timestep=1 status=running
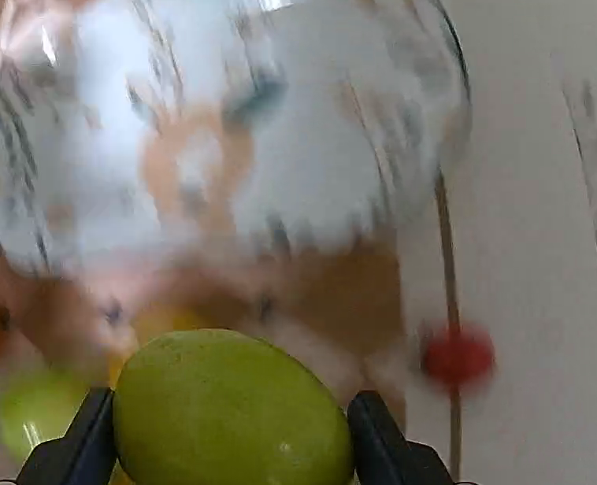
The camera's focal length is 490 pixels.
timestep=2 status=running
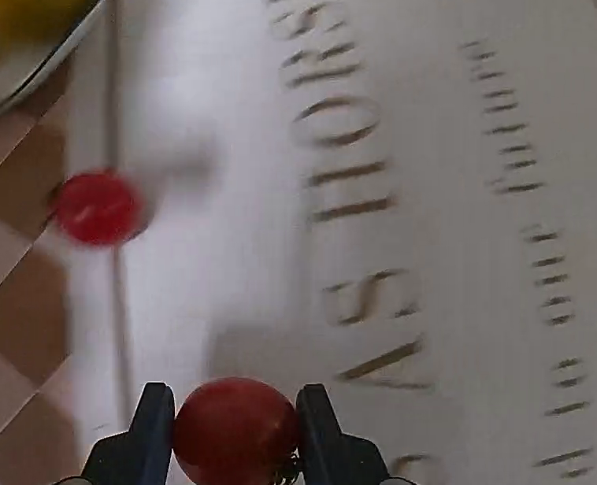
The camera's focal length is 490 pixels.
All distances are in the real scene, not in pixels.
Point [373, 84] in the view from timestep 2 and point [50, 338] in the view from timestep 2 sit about 15.5 cm from each other.
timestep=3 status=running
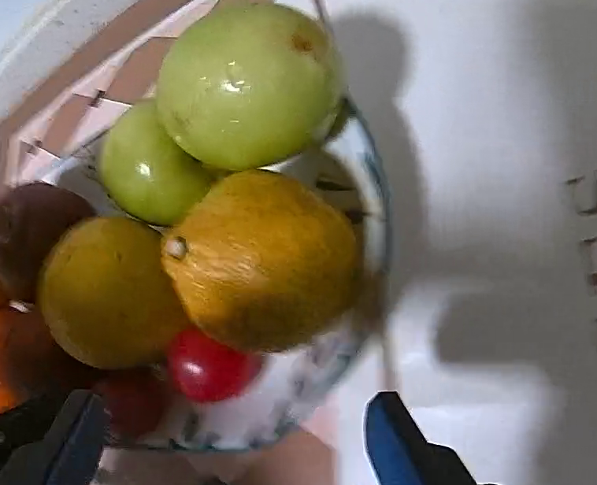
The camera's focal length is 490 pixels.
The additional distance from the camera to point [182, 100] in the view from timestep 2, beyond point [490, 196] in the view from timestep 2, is 2.8 cm.
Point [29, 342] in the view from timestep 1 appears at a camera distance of 25.6 cm.
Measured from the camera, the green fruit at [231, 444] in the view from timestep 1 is 8.6 cm away.
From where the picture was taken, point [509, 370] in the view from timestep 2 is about 14.1 cm away.
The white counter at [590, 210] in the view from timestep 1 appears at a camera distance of 20.0 cm.
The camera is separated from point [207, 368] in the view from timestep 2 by 15.5 cm.
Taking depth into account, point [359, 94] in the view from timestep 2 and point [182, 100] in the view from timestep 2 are 6.9 cm apart.
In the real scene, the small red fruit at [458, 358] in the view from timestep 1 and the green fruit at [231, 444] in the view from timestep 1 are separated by 12.8 cm, point to point.
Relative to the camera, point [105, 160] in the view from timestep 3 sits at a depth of 18.4 cm.
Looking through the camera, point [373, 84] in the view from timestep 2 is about 17.3 cm away.
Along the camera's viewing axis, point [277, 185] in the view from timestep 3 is 13.9 cm out.
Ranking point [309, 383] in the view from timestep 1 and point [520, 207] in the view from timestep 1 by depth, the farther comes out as point [520, 207] in the view from timestep 1.
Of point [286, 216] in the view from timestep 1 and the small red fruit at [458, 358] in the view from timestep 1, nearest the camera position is the small red fruit at [458, 358] in the view from timestep 1.
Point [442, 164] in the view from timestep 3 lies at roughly 17.1 cm from the camera.
